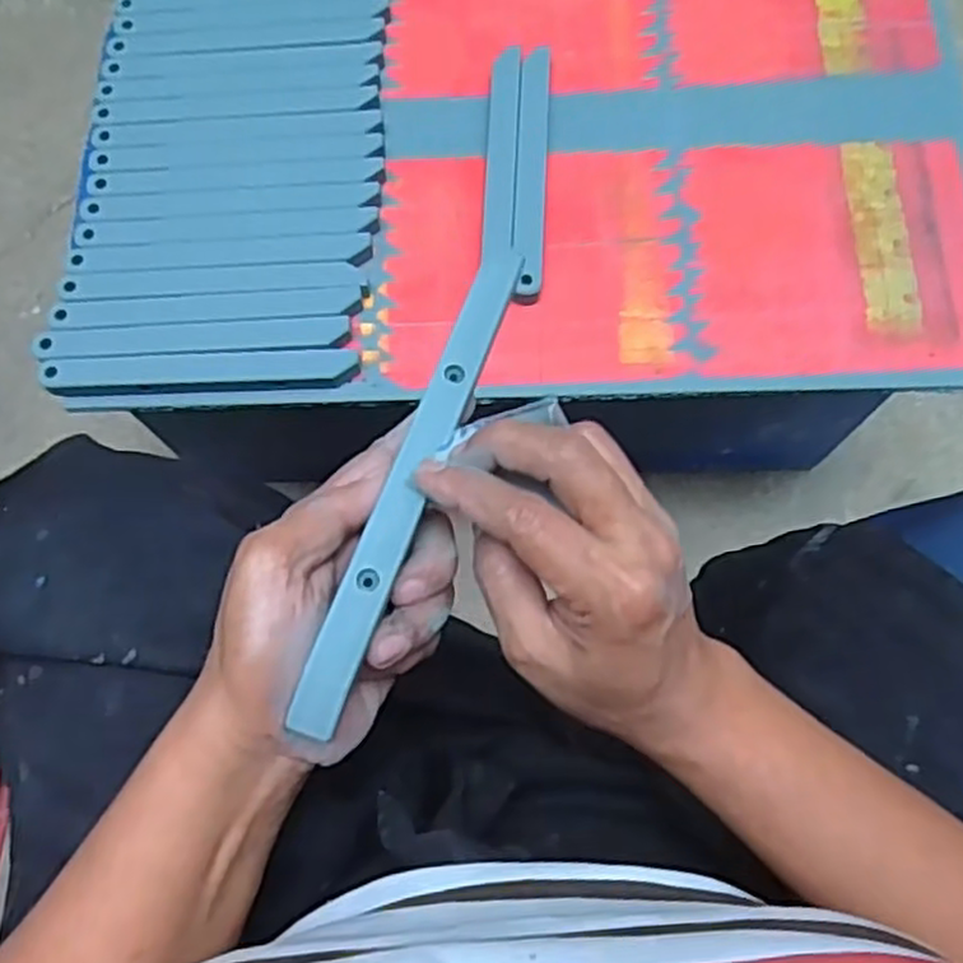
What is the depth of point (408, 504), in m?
0.296
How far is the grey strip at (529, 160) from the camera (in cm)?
57.4
